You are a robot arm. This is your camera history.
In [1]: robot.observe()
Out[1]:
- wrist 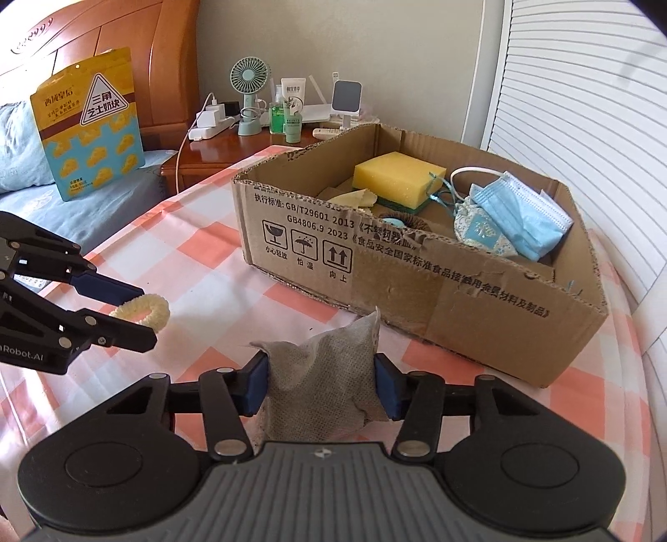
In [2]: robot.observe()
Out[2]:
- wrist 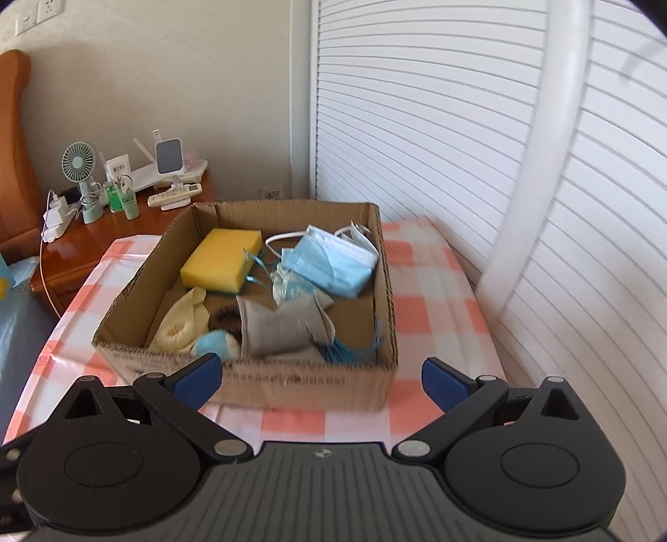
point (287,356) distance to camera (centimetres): 24.8
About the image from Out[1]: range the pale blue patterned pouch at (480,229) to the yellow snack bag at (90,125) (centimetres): 73.5
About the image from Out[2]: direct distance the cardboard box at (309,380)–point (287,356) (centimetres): 4.4
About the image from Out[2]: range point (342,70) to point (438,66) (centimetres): 34.4
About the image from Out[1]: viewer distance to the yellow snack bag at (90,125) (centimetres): 45.9
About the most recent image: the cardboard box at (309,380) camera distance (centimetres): 20.9
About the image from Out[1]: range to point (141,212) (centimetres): 56.7
